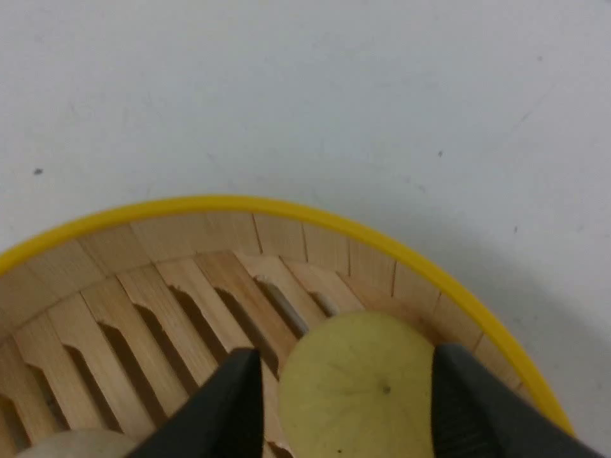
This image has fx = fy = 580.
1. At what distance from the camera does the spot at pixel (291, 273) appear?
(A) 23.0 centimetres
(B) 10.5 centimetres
A
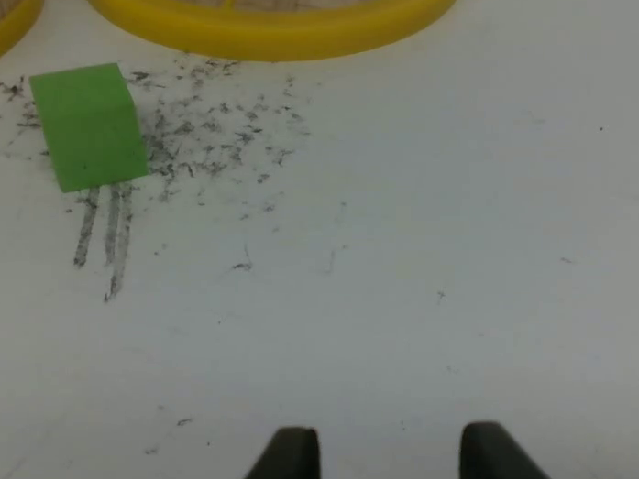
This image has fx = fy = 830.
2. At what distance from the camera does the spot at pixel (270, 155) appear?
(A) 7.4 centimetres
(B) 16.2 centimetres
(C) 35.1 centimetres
C
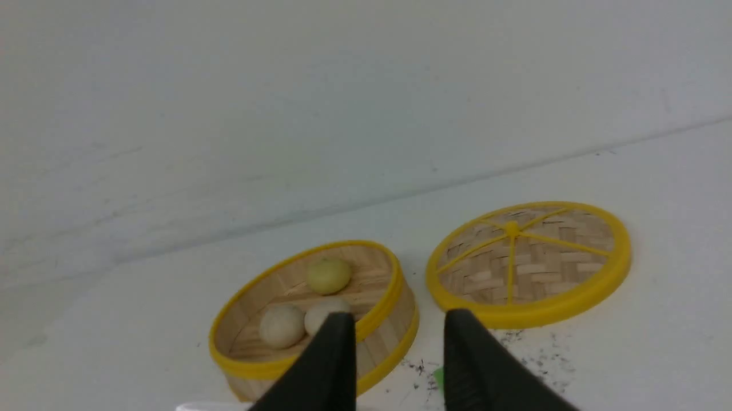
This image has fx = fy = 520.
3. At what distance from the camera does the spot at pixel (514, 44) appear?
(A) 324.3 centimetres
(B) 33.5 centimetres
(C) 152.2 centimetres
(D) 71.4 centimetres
D
